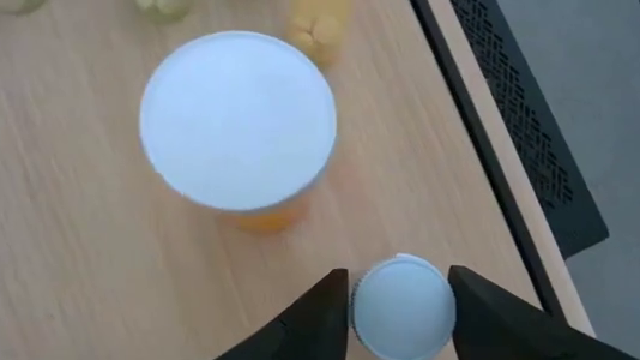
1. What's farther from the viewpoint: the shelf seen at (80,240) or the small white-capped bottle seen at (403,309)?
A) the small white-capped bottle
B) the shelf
B) the shelf
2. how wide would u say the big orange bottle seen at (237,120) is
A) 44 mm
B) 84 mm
A) 44 mm
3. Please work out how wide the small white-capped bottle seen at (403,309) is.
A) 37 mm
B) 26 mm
B) 26 mm
